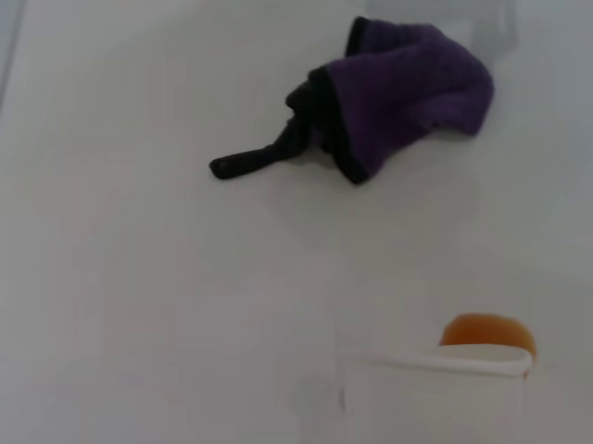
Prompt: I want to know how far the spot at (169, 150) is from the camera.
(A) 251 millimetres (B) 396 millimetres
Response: (B) 396 millimetres

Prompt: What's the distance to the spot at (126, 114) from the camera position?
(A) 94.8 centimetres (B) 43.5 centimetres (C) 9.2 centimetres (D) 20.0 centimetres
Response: (B) 43.5 centimetres

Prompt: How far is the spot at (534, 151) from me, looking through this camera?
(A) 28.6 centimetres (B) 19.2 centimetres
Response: (A) 28.6 centimetres

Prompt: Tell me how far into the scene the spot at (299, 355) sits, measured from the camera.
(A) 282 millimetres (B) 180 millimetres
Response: (A) 282 millimetres

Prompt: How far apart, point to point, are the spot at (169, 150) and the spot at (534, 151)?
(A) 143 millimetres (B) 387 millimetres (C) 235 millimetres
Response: (C) 235 millimetres

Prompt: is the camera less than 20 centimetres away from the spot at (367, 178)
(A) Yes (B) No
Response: (B) No

